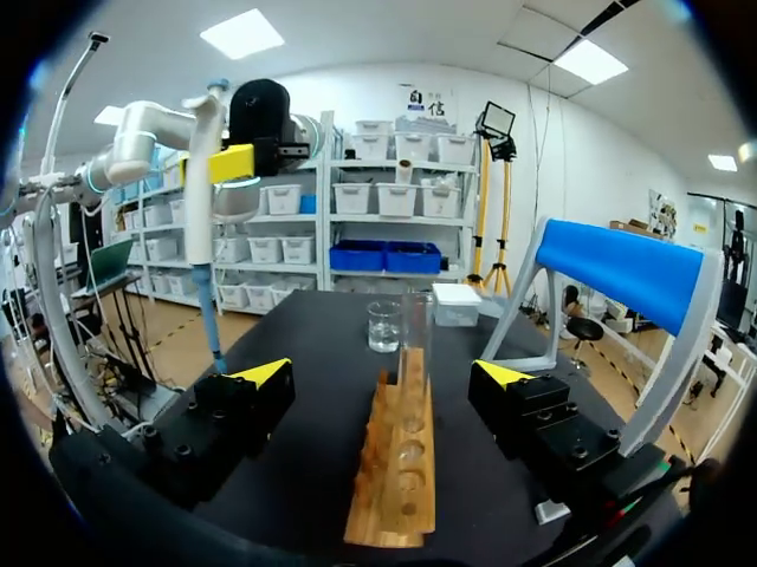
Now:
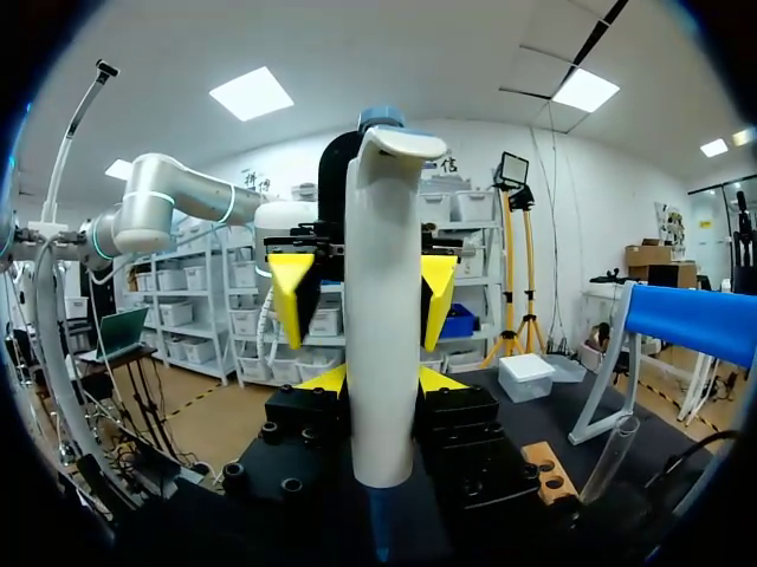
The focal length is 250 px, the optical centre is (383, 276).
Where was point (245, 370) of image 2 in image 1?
[224, 298]
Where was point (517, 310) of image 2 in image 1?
[486, 256]
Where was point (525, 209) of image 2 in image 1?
[507, 160]
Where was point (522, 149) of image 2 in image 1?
[514, 104]
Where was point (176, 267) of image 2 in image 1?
[162, 202]
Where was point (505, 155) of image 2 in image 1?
[490, 104]
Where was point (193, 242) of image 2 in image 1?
[178, 176]
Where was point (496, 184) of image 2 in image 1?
[477, 131]
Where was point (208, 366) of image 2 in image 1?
[190, 297]
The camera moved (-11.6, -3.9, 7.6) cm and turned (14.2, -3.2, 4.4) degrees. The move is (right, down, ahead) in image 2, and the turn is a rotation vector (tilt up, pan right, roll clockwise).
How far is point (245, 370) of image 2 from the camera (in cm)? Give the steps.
Same point in image 1: (224, 298)
Lens distortion: too large to triangulate
Depth ≈ 193.5 cm
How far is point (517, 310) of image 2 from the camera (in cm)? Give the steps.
Same point in image 1: (486, 256)
Lens distortion: too large to triangulate
Depth ≈ 218.9 cm
